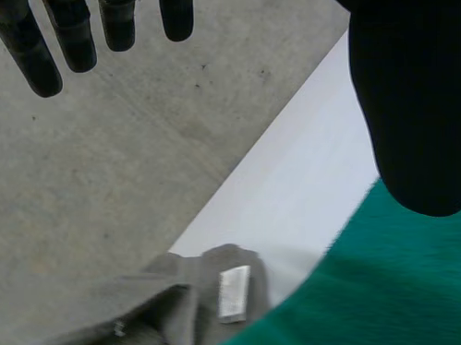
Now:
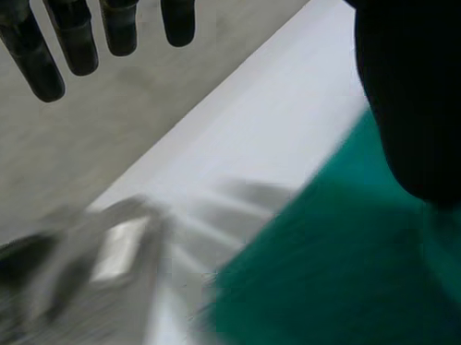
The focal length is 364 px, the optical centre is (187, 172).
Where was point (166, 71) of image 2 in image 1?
[221, 121]
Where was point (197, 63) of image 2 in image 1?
[247, 110]
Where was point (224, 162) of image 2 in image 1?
[299, 206]
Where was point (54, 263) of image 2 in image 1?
[189, 306]
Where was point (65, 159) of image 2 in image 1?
[143, 210]
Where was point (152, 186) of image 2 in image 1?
[232, 230]
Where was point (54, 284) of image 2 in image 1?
[193, 322]
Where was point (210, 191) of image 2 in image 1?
[293, 233]
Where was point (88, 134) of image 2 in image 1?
[160, 186]
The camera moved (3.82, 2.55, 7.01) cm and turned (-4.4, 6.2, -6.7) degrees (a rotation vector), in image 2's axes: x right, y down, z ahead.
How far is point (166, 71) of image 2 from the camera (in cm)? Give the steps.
Same point in image 1: (221, 121)
Lens distortion: small
With the camera's turn undone = (221, 121) rotated by (4.4, -6.2, 6.7) degrees = (189, 95)
Parallax in y = 95 - 71 = 24 px
Pixels from centre = 95 - 172 = -77 px
Depth = (focal length * move down - pixels from centre * move ahead) / parallax = (364 * 2.55 - (-77) * 7.01) / 24 = (928.2 - (-539.77)) / 24 = 1467.97 / 24 = 61.2 cm
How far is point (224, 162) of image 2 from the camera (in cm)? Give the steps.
Same point in image 1: (299, 206)
Lens distortion: small
With the camera's turn undone = (299, 206) rotated by (4.4, -6.2, 6.7) degrees = (254, 188)
Parallax in x = 254 - 224 = 30 px
Pixels from centre = 254 - 187 = 67 px
Depth = (focal length * move right - pixels from centre * move ahead) / parallax = (364 * 3.82 - 67 * 7.01) / 30 = (1390.48 - 469.67) / 30 = 920.81 / 30 = 30.7 cm
